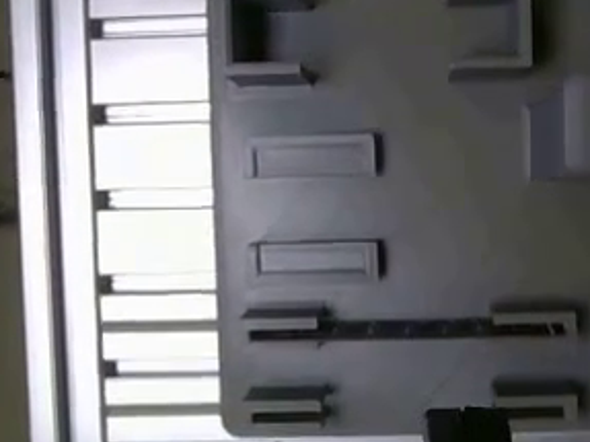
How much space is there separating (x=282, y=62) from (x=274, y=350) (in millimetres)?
129

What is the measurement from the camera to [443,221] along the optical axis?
1.176ft

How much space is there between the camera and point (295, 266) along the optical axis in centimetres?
36.3

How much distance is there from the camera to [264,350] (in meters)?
0.372

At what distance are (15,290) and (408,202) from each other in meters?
0.982

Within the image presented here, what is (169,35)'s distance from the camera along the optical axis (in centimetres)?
38.2

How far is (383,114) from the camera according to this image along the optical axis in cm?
36.0

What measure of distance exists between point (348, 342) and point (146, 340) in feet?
0.312

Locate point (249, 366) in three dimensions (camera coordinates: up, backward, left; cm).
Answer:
(-6.6, -37.4, 2.0)

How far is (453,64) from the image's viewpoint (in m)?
0.321

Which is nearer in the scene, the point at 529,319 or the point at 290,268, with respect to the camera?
the point at 529,319

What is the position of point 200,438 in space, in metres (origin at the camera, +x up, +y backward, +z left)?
(-0.102, -0.389, 0.043)

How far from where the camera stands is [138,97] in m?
0.385

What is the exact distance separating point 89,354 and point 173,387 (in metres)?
0.042

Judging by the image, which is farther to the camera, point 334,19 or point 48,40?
point 48,40

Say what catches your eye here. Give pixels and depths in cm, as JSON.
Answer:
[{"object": "grey tray", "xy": [420, 87], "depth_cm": 35.8}]

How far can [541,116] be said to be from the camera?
0.320 metres

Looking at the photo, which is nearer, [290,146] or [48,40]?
[290,146]
